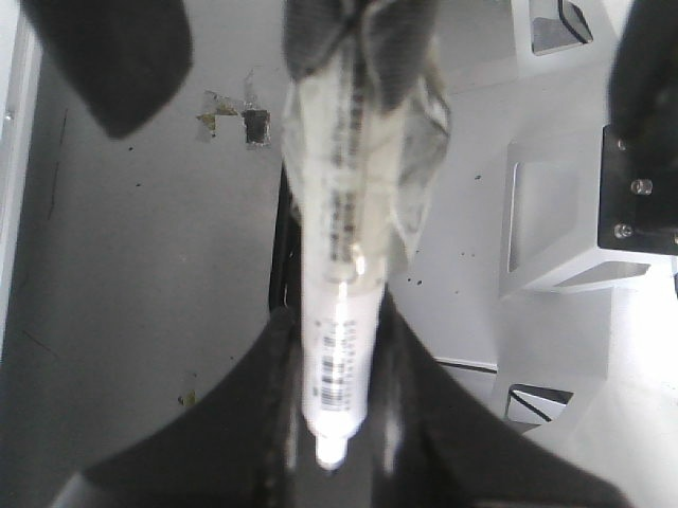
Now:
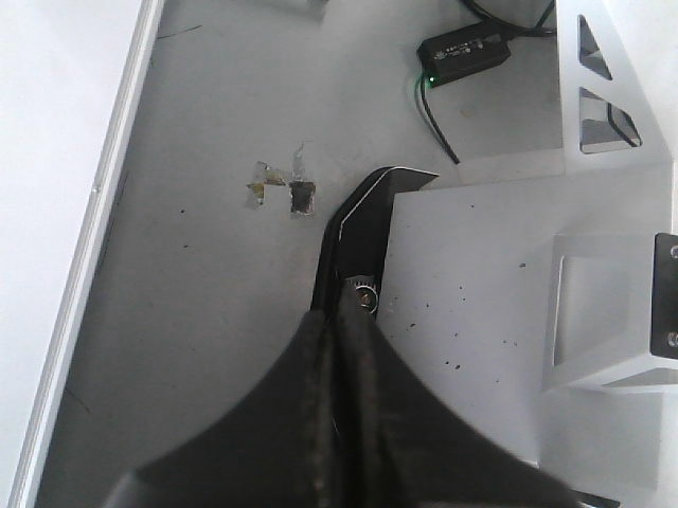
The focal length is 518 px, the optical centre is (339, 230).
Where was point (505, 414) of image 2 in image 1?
[465, 322]
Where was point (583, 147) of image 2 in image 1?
[534, 49]
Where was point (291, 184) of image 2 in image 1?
[244, 113]
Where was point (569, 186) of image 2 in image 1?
[522, 92]
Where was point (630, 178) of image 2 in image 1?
[582, 77]
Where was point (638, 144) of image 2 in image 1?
[588, 40]
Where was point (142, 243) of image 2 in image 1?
[91, 185]
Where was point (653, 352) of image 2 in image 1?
[600, 246]
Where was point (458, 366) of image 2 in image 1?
[419, 282]
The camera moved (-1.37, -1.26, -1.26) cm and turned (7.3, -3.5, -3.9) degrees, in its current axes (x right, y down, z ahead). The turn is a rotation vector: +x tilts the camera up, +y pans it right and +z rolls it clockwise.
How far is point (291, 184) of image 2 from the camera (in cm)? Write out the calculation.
Match in image 1: (244, 113)
Lens distortion: small
Corrected for the turn = (244, 113) rotated by (-7.3, 3.5, 3.9) degrees = (284, 177)
Shift in x = 284 - 291 = -7 px, too small to triangulate
Estimated depth: about 103.2 cm
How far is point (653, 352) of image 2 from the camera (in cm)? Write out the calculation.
Match in image 1: (600, 246)
Lens distortion: small
Corrected for the turn = (600, 246) rotated by (-7.3, 3.5, 3.9) degrees = (641, 334)
Shift in y = 334 - 352 = -18 px
Pixels from centre = 334 - 230 = 104 px
Depth = (focal length * move down - pixels from centre * move ahead) / shift = (518 * (-1.26) - 104 * (-1.26)) / (-18) = (-652.68 - (-131.04)) / (-18) = -521.64 / (-18) = 29.0 cm
